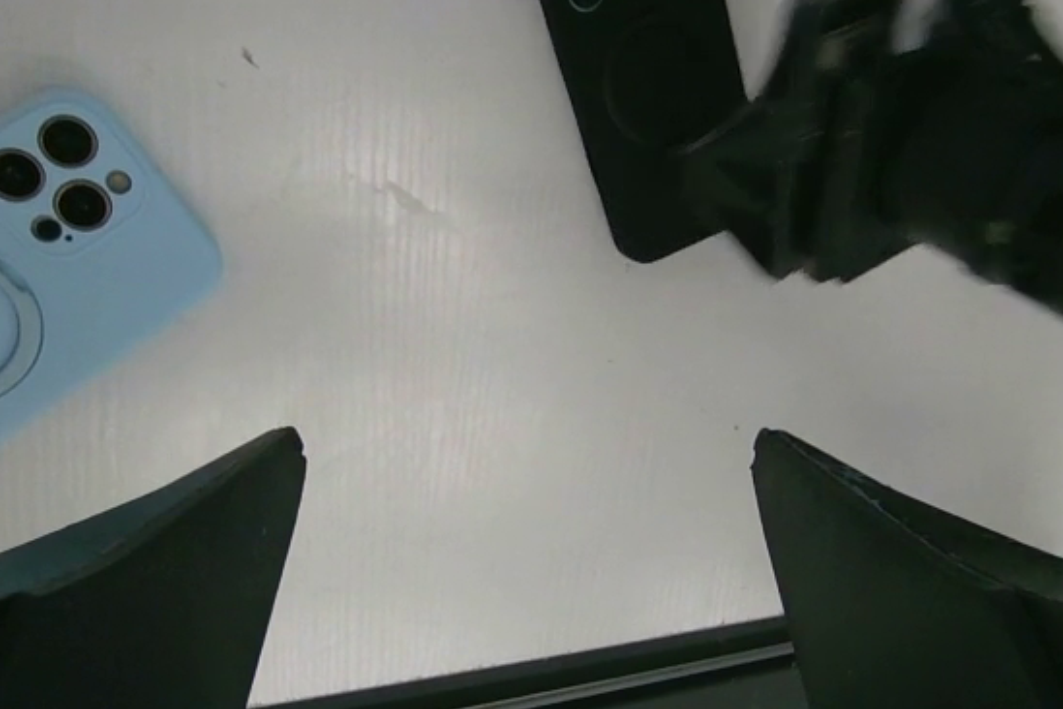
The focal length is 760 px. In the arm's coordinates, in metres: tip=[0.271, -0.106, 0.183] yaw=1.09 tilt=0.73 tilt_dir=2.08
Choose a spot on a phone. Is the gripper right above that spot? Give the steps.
Phone: pixel (59, 248)
Spot straight below the gripper: (341, 288)
Error right in the picture ≈ -0.092 m
Error up in the picture ≈ 0.023 m
Picture right, in the arm's axes = (cos(yaw), sin(yaw)) = (cos(1.09), sin(1.09)) = (0.462, 0.887)
Picture up, in the arm's axes = (-sin(yaw), cos(yaw)) = (-0.887, 0.462)
Move = error right × picture right + error up × picture up = -0.092 × (0.462, 0.887) + 0.023 × (-0.887, 0.462) = (-0.063, -0.071) m
New position = tip + move = (0.271, -0.106) + (-0.063, -0.071) = (0.208, -0.177) m
Length of the move = √((-0.063)² + (-0.071)²) = 0.095 m
Lined up (within 0.02 m)? 0.095 ≥ 0.02, so no
